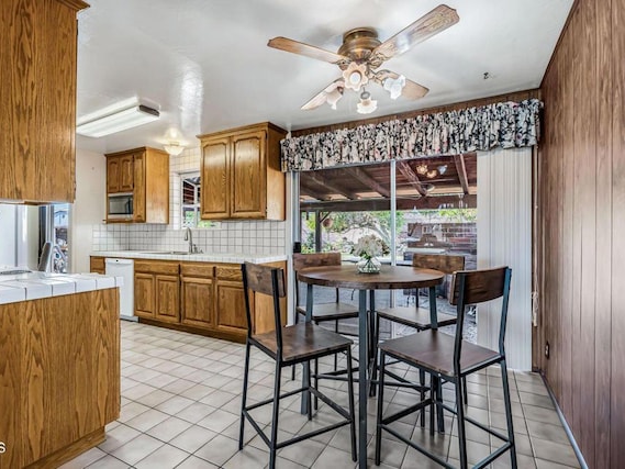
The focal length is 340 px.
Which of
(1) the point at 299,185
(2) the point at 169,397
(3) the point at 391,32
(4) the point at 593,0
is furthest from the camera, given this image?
(1) the point at 299,185

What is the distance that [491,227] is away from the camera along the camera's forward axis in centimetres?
295

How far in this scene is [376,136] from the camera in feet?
10.8

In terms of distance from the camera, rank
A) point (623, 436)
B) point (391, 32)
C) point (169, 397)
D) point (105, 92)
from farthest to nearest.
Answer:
point (105, 92) > point (169, 397) > point (391, 32) > point (623, 436)

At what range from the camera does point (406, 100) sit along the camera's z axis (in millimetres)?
3025

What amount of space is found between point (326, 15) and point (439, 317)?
198 centimetres

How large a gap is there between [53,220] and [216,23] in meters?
4.46

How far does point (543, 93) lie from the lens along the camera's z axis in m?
2.68

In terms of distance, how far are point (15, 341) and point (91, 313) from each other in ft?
1.11

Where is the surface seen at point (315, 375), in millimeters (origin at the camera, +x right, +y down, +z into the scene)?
(21, 930, 2219)

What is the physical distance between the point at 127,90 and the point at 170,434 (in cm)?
265

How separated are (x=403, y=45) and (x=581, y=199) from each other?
1190 millimetres

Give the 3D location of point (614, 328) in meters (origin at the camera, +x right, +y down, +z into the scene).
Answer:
(1.16, 0.36, 1.29)

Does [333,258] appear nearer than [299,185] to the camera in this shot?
Yes

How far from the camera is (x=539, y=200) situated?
273cm

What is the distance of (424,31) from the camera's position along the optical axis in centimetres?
155

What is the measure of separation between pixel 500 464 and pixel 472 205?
209 cm

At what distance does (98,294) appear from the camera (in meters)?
1.81

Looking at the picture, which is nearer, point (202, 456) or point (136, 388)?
point (202, 456)

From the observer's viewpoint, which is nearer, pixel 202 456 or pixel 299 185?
pixel 202 456

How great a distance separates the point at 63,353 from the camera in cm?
165

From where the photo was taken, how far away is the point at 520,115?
2.68 m

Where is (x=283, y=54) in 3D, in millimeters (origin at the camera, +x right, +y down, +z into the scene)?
(-190, -1195, 2223)
